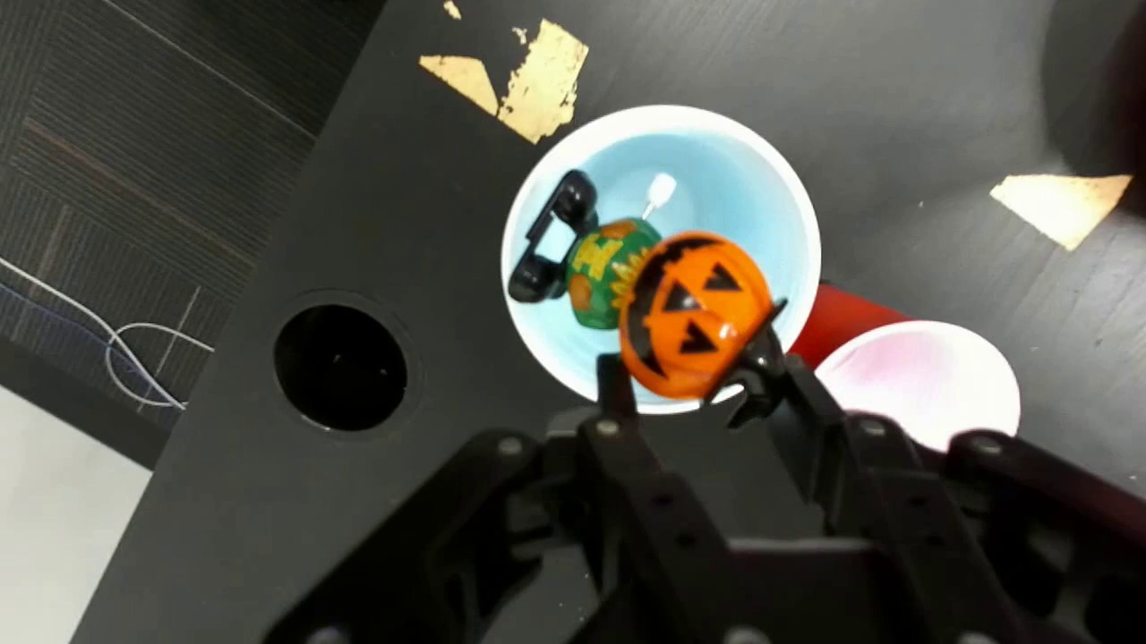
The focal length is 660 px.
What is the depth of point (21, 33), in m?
1.050
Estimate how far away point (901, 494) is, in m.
0.098
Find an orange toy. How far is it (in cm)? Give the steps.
Location: (698, 305)
Edges: (641, 384), (735, 244)
Span in the image = √((735 − 641)² + (384 − 244)²) = 169 px
True span ≈ 4.0 cm
Depth = focal length × true span / span in the image = 660 × 4.0 / 169 = 15.6 cm
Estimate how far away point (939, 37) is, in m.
0.281
